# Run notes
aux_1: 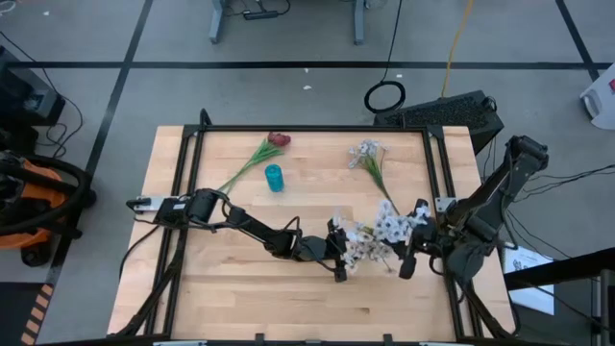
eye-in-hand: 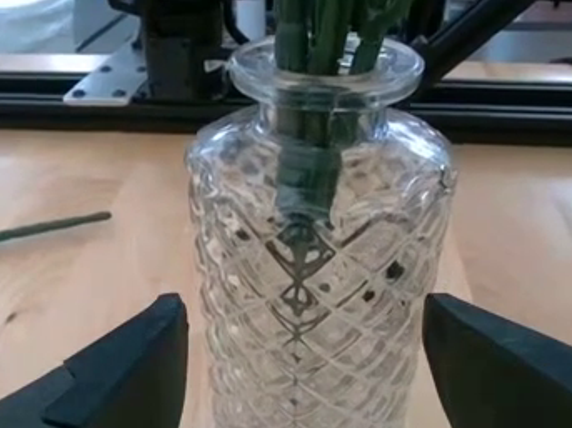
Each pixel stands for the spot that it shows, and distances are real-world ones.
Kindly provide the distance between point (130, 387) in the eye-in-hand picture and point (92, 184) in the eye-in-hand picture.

27.8 centimetres

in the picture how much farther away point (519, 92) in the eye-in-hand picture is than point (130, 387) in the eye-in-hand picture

33.9 centimetres

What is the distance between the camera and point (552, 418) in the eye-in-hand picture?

6.8 centimetres

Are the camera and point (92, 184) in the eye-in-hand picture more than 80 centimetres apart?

no

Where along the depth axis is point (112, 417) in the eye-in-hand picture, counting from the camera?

6.5 centimetres

